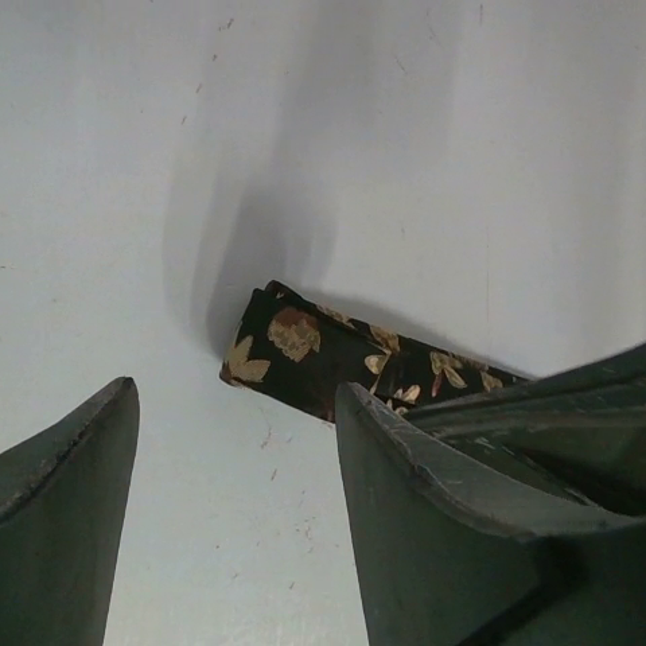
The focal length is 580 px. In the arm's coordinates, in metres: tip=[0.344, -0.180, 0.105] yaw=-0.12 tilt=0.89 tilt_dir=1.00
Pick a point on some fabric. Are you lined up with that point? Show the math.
Fabric: pixel (302, 350)
Spot straight below the gripper: (118, 345)
Offset right in the picture ≈ 0.060 m
Offset up in the picture ≈ -0.001 m
Picture right, in the arm's axes = (cos(yaw), sin(yaw)) = (cos(-0.12), sin(-0.12)) = (0.993, -0.120)
Picture up, in the arm's axes = (-sin(yaw), cos(yaw)) = (0.120, 0.993)
Move = offset right × picture right + offset up × picture up = 0.060 × (0.993, -0.120) + (-0.001) × (0.120, 0.993) = (0.059, -0.008) m
Goal = tip + move = (0.344, -0.180) + (0.059, -0.008) = (0.403, -0.188) m
Distance to move = √(0.059² + (-0.008)²) = 0.060 m
Lined up (within 0.02 m)? 0.060 ≥ 0.02, so no
